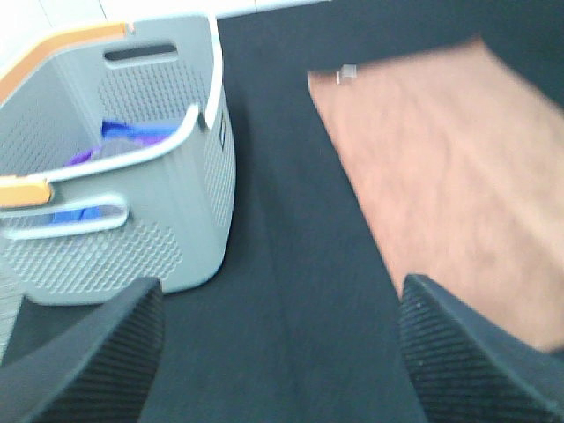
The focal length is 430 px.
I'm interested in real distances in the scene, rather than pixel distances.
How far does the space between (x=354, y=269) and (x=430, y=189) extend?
0.511 ft

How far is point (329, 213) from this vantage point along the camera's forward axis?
0.527 m

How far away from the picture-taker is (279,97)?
74.7cm

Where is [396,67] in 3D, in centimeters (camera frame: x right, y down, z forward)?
(20.6, -22.2, 77.7)

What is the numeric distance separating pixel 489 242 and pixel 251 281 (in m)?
0.257

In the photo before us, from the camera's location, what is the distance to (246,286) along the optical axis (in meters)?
0.460

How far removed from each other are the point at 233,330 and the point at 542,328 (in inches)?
11.12

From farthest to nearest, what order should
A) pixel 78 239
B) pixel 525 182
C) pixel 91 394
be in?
pixel 525 182 → pixel 78 239 → pixel 91 394

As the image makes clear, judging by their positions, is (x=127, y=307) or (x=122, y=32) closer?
(x=127, y=307)

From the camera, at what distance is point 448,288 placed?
17.05 inches

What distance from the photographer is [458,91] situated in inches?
27.36

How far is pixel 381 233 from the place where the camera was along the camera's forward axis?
496 mm

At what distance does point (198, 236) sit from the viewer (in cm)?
42.0

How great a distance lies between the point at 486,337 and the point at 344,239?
411mm

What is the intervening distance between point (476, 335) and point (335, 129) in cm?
58.8

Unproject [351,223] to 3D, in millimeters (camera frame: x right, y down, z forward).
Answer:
(83, 37, 511)

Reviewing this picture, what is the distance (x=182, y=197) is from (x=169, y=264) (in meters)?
0.085

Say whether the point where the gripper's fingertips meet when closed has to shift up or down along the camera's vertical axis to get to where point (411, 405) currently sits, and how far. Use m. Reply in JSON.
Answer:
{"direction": "down", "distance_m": 0.141}

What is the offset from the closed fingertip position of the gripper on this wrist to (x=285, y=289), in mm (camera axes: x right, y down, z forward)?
(5, 69, 331)

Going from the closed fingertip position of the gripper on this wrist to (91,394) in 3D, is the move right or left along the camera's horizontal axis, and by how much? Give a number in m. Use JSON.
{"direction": "left", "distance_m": 0.033}

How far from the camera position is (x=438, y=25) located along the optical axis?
883 mm

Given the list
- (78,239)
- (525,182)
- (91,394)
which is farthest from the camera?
(525,182)

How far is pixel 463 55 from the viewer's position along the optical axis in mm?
778

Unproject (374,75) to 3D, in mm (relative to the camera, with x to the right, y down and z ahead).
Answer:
(164, -205, 766)

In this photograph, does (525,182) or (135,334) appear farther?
(525,182)

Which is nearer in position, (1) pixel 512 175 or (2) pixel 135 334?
(2) pixel 135 334

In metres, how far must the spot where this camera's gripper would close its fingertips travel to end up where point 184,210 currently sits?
0.284
